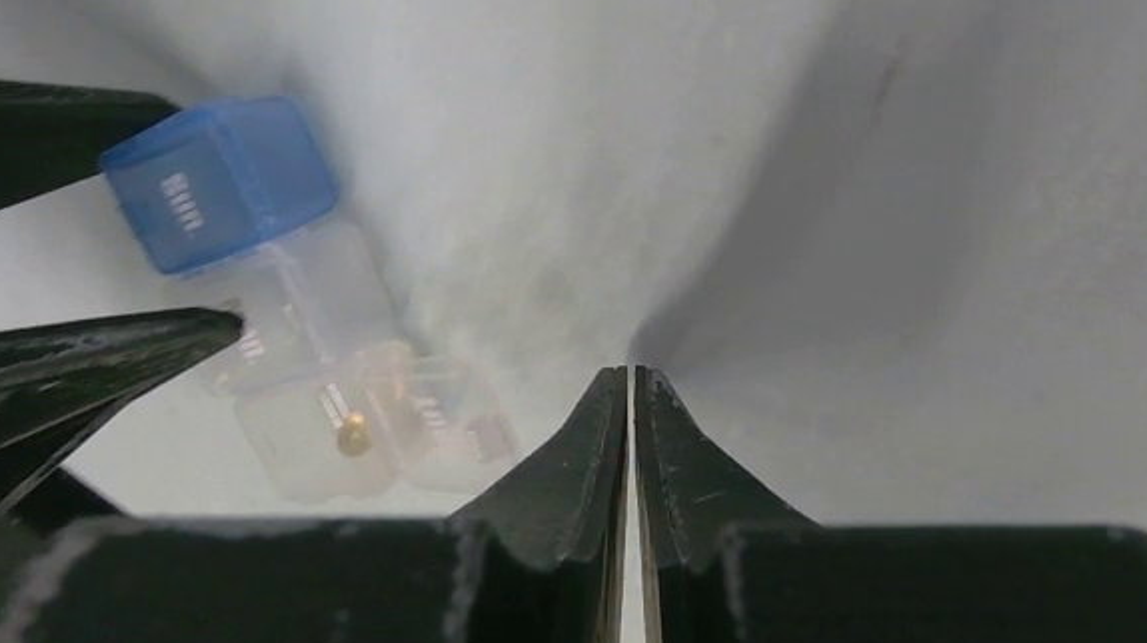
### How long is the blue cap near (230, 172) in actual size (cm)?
4.1

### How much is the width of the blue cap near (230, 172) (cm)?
2.7

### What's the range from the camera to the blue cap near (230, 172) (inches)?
5.7

